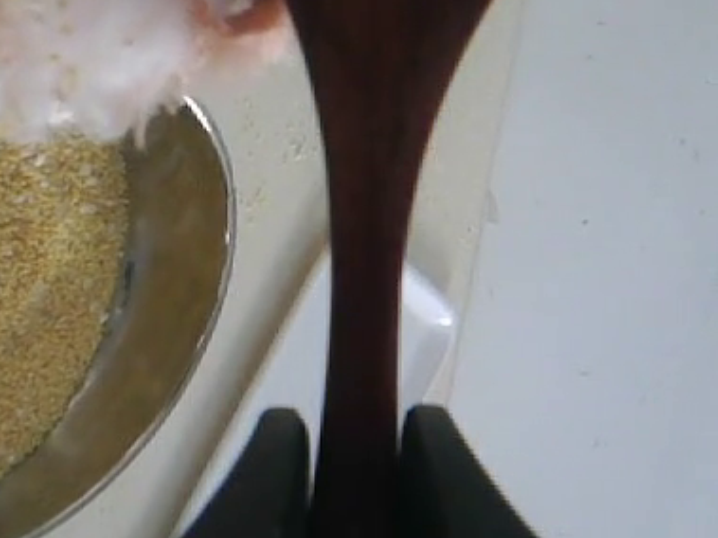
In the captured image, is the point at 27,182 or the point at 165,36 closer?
the point at 165,36

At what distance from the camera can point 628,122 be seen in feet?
1.72

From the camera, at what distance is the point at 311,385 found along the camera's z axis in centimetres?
48.9

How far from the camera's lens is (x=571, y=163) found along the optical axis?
1.822ft

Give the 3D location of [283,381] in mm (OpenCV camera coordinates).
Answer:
(-37, 56, 463)

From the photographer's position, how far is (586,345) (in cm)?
59.0

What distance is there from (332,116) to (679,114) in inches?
17.65

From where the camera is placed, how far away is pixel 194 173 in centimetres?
26.8

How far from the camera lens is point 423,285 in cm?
54.3

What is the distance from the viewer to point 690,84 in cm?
49.7

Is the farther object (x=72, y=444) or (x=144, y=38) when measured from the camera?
(x=72, y=444)

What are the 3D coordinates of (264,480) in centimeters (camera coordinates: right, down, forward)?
(-1.0, 2.2, 9.6)

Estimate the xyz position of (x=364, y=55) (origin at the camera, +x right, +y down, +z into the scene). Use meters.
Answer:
(0.001, -0.022, 0.097)

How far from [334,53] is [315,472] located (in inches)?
1.81

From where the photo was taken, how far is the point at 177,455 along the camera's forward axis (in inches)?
16.36

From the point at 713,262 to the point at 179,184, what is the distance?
0.35m

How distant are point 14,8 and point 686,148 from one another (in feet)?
1.48

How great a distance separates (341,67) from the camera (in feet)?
0.32

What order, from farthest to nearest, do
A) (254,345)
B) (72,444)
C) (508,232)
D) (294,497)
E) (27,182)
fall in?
(508,232) → (254,345) → (72,444) → (27,182) → (294,497)

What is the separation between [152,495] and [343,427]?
331mm

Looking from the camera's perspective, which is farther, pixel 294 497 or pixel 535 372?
pixel 535 372

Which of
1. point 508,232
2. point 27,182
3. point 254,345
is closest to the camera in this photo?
point 27,182

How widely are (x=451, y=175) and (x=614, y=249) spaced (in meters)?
0.11
